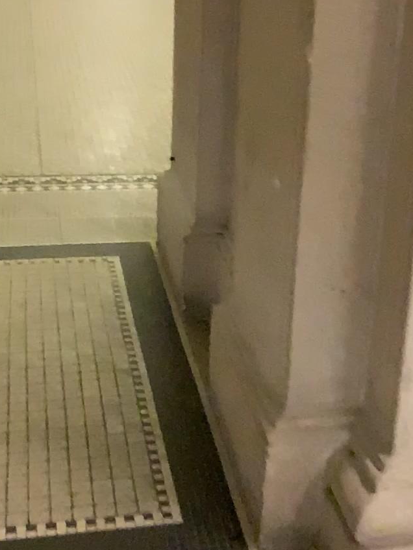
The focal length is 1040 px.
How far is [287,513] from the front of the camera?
7.07 feet

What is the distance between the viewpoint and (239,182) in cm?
235

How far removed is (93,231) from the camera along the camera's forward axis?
12.3 ft

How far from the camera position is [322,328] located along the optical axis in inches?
79.9

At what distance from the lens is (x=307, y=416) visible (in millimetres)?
2089

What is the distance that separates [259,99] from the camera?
217cm

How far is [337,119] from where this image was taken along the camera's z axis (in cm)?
186

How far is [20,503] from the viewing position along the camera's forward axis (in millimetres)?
2278

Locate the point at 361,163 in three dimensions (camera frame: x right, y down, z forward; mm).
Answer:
(289, -209, 1914)

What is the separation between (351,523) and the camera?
2.01m

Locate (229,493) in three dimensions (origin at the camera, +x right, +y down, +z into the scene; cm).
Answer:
(5, 48, 234)

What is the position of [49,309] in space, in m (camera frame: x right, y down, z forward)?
(-0.47, 0.10, 3.16)
